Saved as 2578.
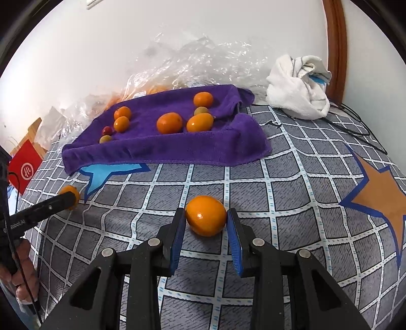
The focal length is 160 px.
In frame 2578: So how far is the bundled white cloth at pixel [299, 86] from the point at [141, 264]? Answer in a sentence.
The point at [141, 264] lies at a distance from the bundled white cloth at pixel [299, 86] of about 302 mm.
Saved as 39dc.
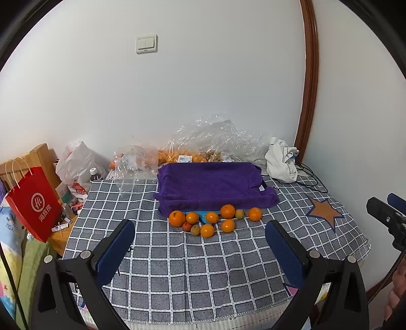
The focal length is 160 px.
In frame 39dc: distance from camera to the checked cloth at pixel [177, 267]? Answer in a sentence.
The checked cloth at pixel [177, 267] is at a depth of 287 mm.
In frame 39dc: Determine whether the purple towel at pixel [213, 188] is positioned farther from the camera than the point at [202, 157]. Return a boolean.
False
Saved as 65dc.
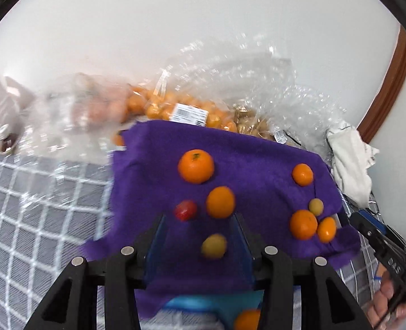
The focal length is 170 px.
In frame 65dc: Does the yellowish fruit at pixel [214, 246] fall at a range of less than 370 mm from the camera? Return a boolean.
True
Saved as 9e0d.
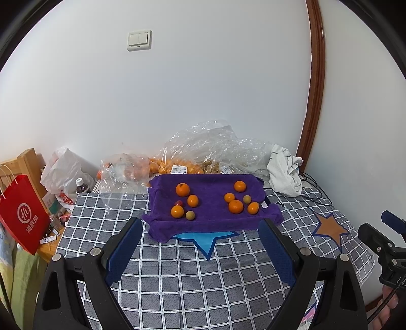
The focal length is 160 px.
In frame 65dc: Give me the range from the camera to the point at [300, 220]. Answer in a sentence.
The point at [300, 220] has a depth from the camera of 190 mm.
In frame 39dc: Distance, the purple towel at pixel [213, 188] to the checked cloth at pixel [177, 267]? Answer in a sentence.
The vector from the purple towel at pixel [213, 188] to the checked cloth at pixel [177, 267] has a length of 289 mm.
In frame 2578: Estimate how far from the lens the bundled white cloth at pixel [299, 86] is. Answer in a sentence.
The bundled white cloth at pixel [299, 86] appears at a camera distance of 200 mm.
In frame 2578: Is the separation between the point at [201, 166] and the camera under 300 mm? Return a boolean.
True
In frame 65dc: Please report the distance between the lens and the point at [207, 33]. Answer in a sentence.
By my estimate, the point at [207, 33] is 268 mm from the camera.
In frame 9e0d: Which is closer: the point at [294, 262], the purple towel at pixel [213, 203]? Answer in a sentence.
When the point at [294, 262] and the purple towel at pixel [213, 203] are compared by distance to the camera, the closer is the point at [294, 262].
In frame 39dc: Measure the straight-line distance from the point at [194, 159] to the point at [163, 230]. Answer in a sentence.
As the crow flies, the point at [194, 159] to the point at [163, 230] is 341 mm.
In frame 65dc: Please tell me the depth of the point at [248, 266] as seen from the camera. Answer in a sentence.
The point at [248, 266] appears at a camera distance of 72 mm.
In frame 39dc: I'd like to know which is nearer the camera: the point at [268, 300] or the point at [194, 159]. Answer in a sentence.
In the depth comparison of the point at [268, 300] and the point at [194, 159], the closer one is the point at [268, 300].
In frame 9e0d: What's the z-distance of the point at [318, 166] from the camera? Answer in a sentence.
The scene depth at the point at [318, 166] is 620 mm.
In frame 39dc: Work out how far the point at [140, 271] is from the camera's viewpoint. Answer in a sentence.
The camera sees the point at [140, 271] at a depth of 269 mm.
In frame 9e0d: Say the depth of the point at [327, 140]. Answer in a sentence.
Relative to the camera, the point at [327, 140] sits at a depth of 544 mm.
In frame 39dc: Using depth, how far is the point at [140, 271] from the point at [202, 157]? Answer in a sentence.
A string stretched from the point at [140, 271] to the point at [202, 157] would measure 499 mm.
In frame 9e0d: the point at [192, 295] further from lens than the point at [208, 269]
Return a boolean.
False
